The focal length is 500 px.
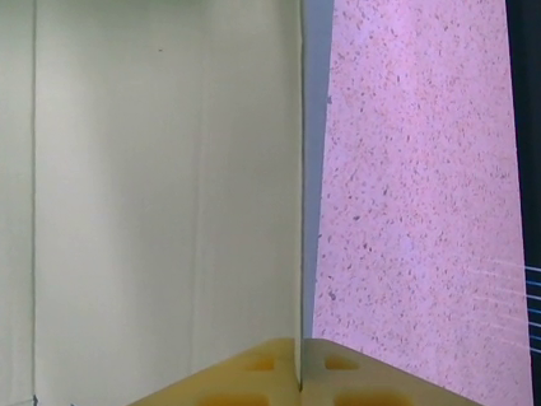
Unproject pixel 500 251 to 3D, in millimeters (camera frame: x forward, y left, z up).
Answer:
(458, -216, -45)

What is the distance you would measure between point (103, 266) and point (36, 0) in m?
0.08

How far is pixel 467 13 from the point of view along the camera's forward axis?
0.36 metres

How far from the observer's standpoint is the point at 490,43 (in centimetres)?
39.8

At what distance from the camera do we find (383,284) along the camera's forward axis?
320mm

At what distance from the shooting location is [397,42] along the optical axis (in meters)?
0.30

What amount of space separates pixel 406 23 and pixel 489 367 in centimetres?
33.4

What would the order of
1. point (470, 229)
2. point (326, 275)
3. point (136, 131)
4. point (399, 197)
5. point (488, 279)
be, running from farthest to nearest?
1. point (488, 279)
2. point (470, 229)
3. point (399, 197)
4. point (326, 275)
5. point (136, 131)

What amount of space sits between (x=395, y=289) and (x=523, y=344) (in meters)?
0.29

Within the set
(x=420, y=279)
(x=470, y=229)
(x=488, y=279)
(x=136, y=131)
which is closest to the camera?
(x=136, y=131)

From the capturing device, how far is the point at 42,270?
0.15 m

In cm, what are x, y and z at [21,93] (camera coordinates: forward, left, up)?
(14.4, 7.2, 3.2)

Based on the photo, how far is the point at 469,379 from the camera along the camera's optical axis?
43.3cm

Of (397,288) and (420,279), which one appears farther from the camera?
(420,279)

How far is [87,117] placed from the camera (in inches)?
5.45

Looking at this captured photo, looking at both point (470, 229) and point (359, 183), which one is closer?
point (359, 183)

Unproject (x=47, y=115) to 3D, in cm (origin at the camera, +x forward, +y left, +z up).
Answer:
(14.4, 6.3, 2.5)

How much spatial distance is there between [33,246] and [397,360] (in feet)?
0.87

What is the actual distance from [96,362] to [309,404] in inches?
3.95

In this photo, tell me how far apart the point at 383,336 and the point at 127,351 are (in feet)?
0.72

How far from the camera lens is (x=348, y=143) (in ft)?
0.91

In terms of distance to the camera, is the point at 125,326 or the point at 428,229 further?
the point at 428,229

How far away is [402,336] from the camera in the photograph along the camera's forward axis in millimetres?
344
